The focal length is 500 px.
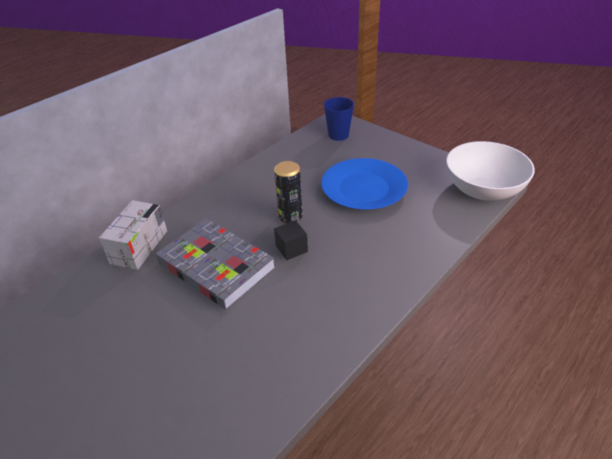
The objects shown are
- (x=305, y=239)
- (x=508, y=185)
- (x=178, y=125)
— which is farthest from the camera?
(x=178, y=125)

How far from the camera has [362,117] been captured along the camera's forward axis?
2.55 meters

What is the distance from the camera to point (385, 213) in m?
1.10

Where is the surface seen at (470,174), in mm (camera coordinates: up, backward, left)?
(132, -1189, -392)

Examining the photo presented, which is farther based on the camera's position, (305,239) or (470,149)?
(470,149)

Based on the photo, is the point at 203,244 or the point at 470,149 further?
the point at 470,149

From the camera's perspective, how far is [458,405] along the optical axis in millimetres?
1455

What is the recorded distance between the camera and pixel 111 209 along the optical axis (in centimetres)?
127.4

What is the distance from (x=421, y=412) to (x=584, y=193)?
1.32 metres

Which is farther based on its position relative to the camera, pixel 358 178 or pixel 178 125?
pixel 178 125

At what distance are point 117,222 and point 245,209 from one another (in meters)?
0.28

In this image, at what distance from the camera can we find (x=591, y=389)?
4.839 ft

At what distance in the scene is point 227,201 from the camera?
3.797ft

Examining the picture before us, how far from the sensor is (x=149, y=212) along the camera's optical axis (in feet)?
3.35

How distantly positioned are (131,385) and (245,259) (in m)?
0.30

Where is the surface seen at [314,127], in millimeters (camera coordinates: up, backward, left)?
(285, -1395, -25)

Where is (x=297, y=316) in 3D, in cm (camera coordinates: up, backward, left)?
(-15.6, -89.8, 1.4)

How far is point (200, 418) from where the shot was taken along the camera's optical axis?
75.9 centimetres

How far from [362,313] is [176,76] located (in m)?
0.77

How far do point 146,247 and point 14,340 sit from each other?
283 mm

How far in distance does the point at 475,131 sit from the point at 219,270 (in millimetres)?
2014

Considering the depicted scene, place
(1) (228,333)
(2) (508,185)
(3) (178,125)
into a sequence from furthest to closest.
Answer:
(3) (178,125), (2) (508,185), (1) (228,333)

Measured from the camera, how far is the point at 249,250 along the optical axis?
990mm
